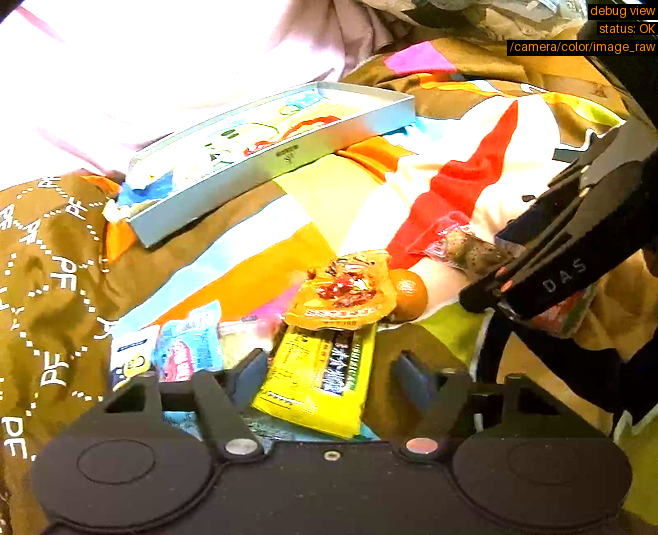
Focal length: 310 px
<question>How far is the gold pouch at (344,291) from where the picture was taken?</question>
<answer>18.3cm, roughly.</answer>
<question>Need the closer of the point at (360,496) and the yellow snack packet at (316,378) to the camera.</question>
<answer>That's the point at (360,496).</answer>
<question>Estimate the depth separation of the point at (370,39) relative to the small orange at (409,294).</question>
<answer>28.3cm.</answer>
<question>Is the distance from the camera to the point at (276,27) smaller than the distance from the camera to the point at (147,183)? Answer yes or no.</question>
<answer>no</answer>
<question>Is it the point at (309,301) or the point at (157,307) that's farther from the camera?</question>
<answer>That would be the point at (157,307).</answer>
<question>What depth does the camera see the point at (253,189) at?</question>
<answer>I'd estimate 27.9cm.</answer>
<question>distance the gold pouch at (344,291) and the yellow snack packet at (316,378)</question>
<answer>That's roughly 5.9cm.</answer>
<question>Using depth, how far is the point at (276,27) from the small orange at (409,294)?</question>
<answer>Approximately 53.5cm.</answer>
